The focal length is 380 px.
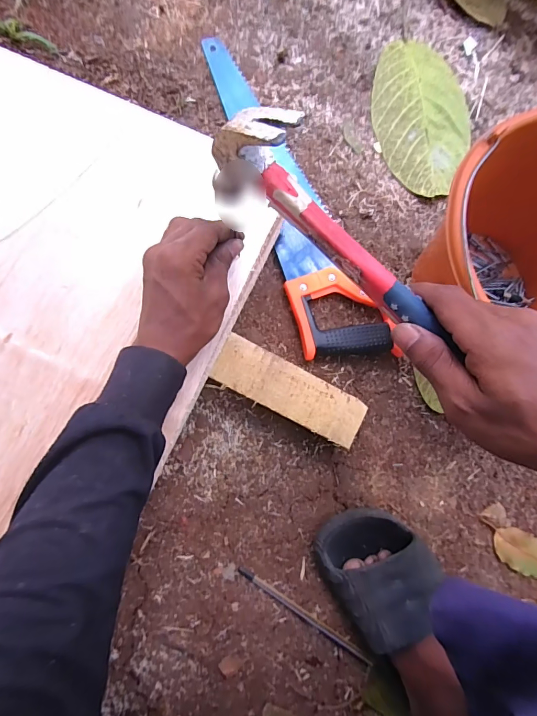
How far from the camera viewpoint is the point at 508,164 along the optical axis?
49.0 cm

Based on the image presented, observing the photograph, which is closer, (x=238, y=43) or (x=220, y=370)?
(x=220, y=370)

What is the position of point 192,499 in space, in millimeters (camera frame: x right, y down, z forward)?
(-87, 163, 439)

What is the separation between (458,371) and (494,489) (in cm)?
34.8

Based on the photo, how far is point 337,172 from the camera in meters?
0.504

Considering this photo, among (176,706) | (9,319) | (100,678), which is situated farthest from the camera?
(176,706)

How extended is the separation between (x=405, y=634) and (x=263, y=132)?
459mm

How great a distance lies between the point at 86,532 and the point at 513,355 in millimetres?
271

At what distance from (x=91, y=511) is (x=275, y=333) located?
0.941 feet

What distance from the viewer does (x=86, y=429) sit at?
0.853 feet

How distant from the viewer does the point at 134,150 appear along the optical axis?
0.387m

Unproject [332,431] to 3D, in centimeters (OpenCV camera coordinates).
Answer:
(7.2, 8.2, 42.6)

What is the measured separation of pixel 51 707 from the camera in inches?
7.87

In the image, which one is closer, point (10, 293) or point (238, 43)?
point (10, 293)

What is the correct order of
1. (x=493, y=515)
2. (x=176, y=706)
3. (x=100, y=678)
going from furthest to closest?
(x=493, y=515) → (x=176, y=706) → (x=100, y=678)

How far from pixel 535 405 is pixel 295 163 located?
417mm

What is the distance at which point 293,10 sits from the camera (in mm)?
518

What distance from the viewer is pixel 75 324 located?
0.355 metres

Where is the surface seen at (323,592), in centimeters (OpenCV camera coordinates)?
(6.4, 27.6, 44.8)

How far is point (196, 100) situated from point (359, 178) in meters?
0.233

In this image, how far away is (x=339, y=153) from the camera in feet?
1.659

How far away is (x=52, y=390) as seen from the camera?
1.130 feet

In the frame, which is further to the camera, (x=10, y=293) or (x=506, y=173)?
(x=506, y=173)
